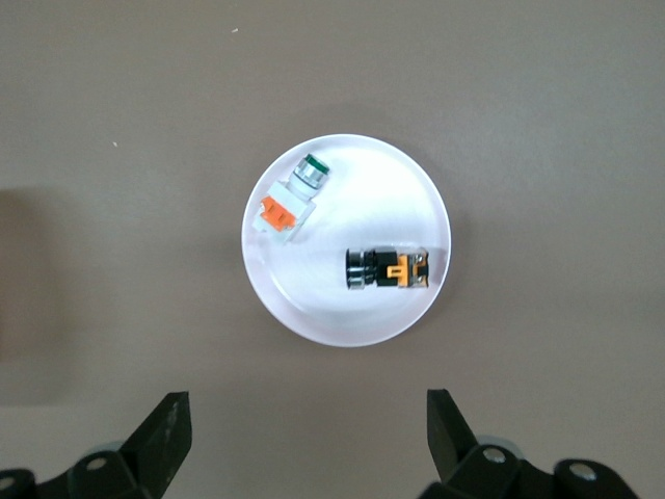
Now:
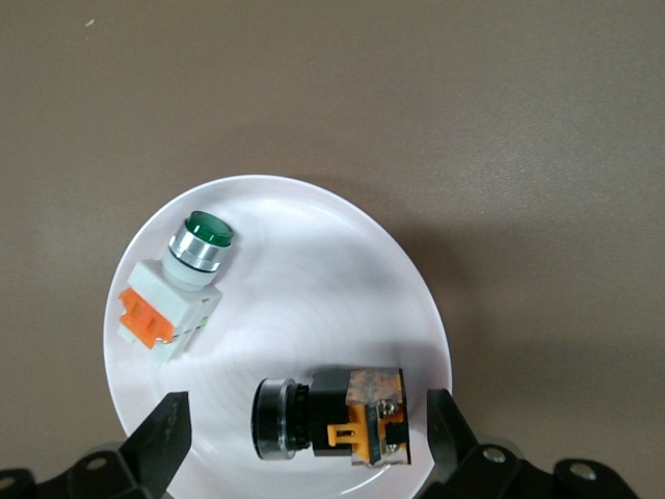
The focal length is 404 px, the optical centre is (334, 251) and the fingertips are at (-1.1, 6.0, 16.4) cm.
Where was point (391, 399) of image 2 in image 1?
[420, 254]
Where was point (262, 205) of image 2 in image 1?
[346, 153]
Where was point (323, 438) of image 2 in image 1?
[384, 273]
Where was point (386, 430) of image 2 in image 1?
[417, 270]
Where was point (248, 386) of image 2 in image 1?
[328, 259]
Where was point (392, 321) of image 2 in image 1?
[419, 223]
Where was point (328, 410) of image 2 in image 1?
[387, 259]
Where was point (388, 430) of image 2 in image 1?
[418, 270]
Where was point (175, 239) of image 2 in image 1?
[298, 168]
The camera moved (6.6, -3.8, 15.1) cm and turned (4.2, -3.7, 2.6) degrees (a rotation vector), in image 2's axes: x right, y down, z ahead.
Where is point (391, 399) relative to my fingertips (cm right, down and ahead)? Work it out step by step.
In image 1: (420, 254)
Lens distortion: small
Without the rotation = (420, 254) rotated by (-4.2, 3.7, -2.6) degrees = (449, 279)
Parallax in y = 279 - 399 = -120 px
Pixels from centre = 279 - 251 = 28 px
Depth = (focal length * move down - pixels from centre * move ahead) / parallax = (404 * (-3.8) - 28 * 15.1) / (-120) = (-1535.2 - 422.8) / (-120) = -1958 / (-120) = 16.3 cm
Right of the camera = (x - centre x) * depth / focal length = (391 - 334) * 16.3 / 404 = 2.3 cm
Down from the camera = (y - centre y) * depth / focal length = (399 - 251) * 16.3 / 404 = 6.0 cm
Offset = (right, down, depth) - fingertips = (2.3, 6.0, 16.3) - (-1.1, 6.0, 16.4) = (3.4, 0.0, -0.1) cm
Is that point where the fingertips would close? maybe
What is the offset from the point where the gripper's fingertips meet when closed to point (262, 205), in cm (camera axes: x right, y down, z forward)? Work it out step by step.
In image 1: (346, 153)
Lens distortion: small
Without the rotation = (346, 153) rotated by (-4.2, 3.7, -2.6) degrees = (368, 183)
Parallax in x = 368 - 262 = 106 px
Pixels from centre = 368 - 334 = 34 px
Depth = (focal length * move right - pixels from centre * move ahead) / parallax = (404 * 6.6 - 34 * 15.1) / 106 = (2666.4 - 513.4) / 106 = 2153 / 106 = 20.3 cm
Right of the camera = (x - centre x) * depth / focal length = (262 - 334) * 20.3 / 404 = -3.6 cm
Down from the camera = (y - centre y) * depth / focal length = (205 - 251) * 20.3 / 404 = -2.3 cm
Offset = (right, down, depth) - fingertips = (-3.6, -2.3, 20.3) - (-1.1, 6.0, 16.4) = (-2.5, -8.3, 3.9) cm
Is that point where the fingertips would close? no
